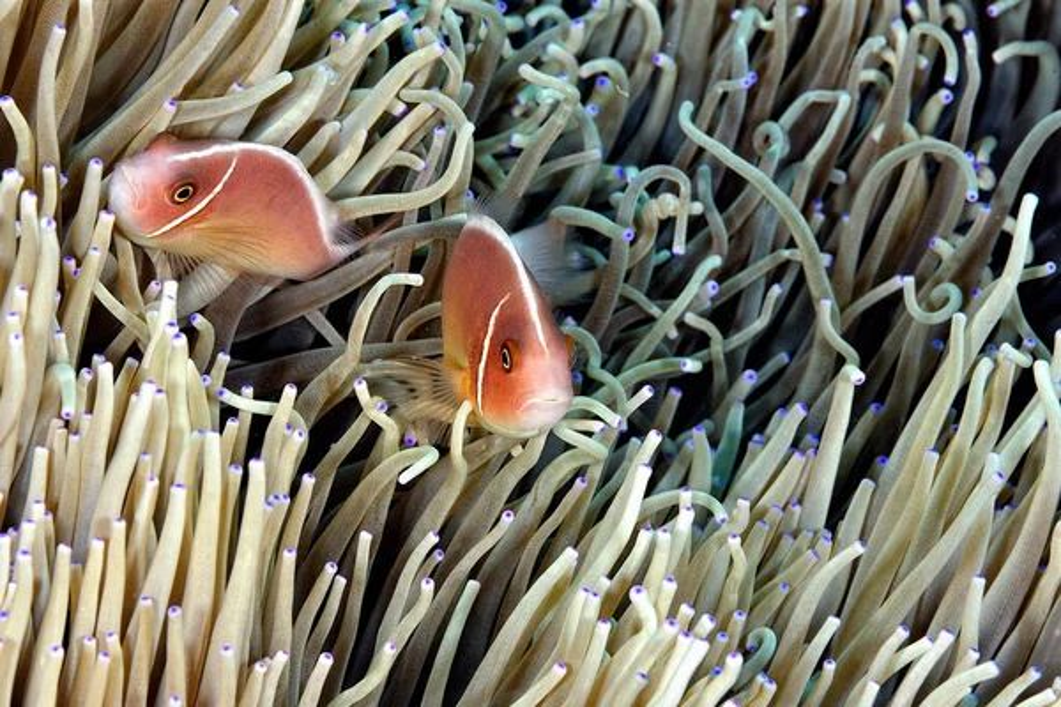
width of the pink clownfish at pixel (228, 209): 1.4 inches
